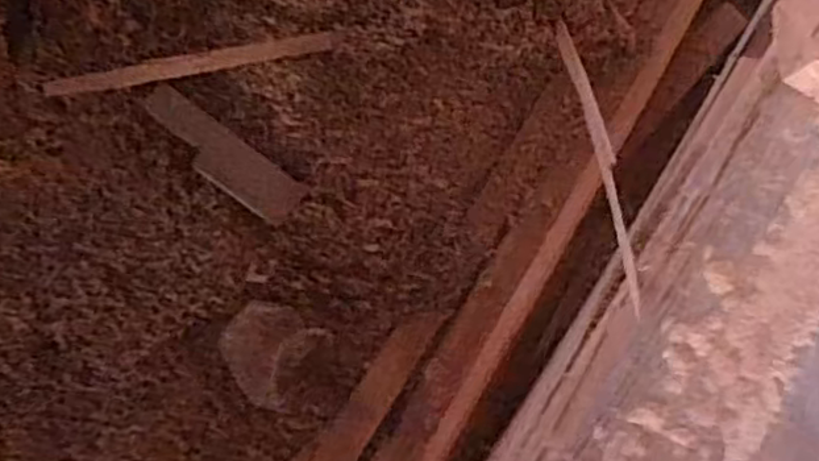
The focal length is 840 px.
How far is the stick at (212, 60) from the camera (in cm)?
72.3
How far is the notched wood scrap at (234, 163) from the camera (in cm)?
74.9
